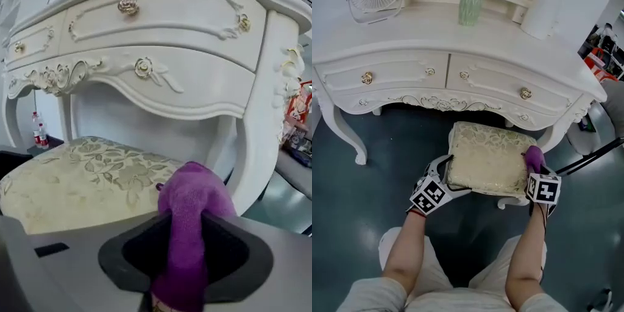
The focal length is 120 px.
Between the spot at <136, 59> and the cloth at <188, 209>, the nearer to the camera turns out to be the cloth at <188, 209>.
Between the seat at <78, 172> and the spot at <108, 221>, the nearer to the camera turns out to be the spot at <108, 221>.
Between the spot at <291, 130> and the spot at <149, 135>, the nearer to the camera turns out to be the spot at <291, 130>.
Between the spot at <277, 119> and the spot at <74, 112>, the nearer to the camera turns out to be the spot at <277, 119>.
